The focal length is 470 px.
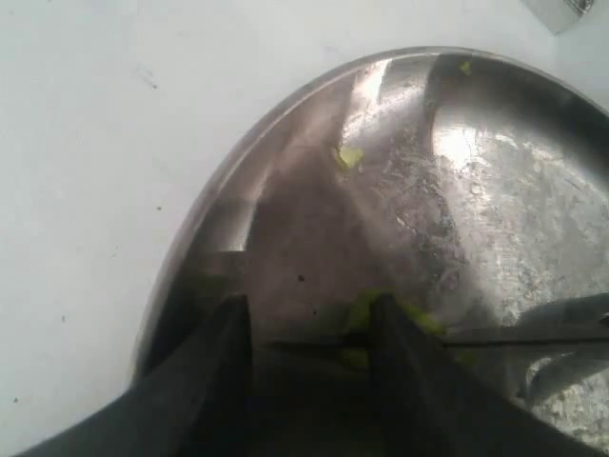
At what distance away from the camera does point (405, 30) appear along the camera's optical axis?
0.568 feet

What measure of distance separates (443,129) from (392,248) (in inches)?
1.86

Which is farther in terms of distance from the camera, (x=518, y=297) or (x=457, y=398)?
(x=518, y=297)

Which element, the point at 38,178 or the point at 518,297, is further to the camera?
the point at 518,297

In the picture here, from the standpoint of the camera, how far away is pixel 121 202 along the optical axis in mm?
115

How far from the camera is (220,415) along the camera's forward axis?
0.292 feet

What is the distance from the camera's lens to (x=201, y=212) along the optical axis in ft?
0.39

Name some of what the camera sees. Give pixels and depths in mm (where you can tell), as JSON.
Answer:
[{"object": "plate", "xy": [494, 171], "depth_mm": 159}, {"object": "thin blade", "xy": [514, 334]}, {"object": "chili", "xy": [423, 320]}]

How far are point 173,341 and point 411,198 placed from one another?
0.263 feet

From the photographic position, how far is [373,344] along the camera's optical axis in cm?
11.4

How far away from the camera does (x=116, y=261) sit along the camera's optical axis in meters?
0.11

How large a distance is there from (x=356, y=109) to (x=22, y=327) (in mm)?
104

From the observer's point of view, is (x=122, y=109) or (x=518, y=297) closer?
(x=122, y=109)

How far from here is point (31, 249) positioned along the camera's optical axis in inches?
4.12

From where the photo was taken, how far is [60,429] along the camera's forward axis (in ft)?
0.32

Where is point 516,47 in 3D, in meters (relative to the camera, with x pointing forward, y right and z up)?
(0.197, 0.089, 0.067)

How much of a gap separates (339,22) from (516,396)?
13.0 cm

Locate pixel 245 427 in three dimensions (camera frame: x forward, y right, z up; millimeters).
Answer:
(111, -14, -52)
